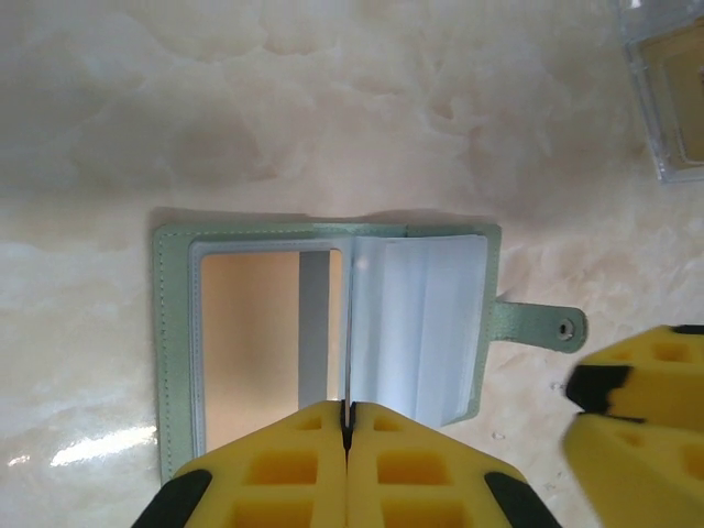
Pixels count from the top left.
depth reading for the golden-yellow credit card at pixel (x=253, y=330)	16.0cm.
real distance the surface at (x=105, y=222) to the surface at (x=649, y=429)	16.7cm.
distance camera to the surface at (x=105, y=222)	13.8cm.
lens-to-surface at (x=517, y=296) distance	23.5cm.
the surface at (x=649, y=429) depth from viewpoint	10.8cm.
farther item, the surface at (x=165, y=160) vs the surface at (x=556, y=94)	The surface at (x=556, y=94).
